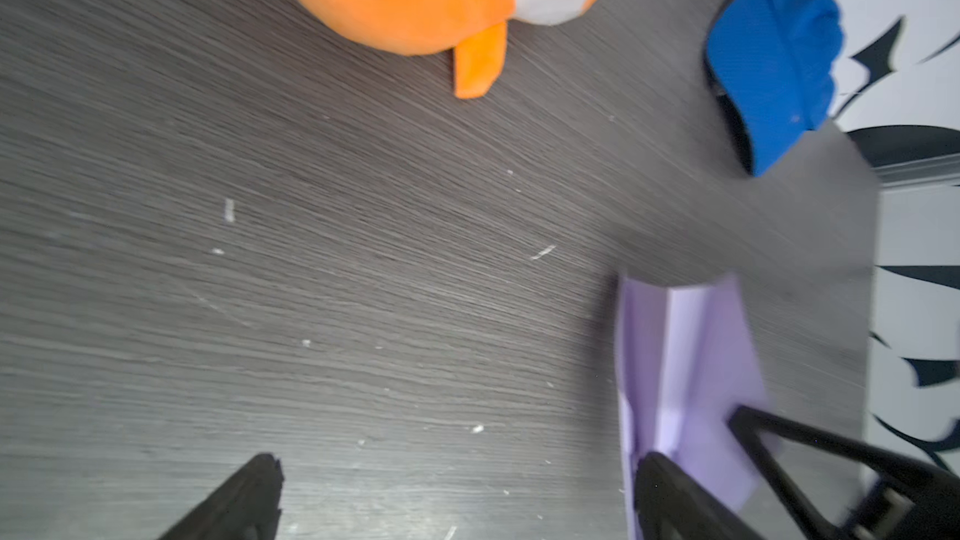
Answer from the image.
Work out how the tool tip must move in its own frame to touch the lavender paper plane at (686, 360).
right: 150 mm, down: 69 mm, forward: 122 mm
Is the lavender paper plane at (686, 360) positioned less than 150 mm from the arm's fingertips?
nope
